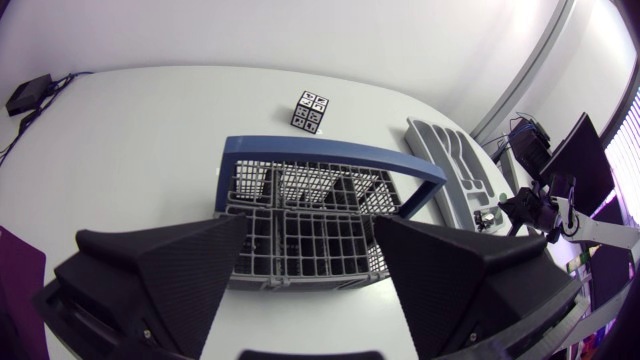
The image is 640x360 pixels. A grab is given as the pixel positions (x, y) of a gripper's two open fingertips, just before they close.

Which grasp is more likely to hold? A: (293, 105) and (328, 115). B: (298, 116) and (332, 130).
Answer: A

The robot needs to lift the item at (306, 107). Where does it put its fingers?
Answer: [[293, 105], [326, 119]]

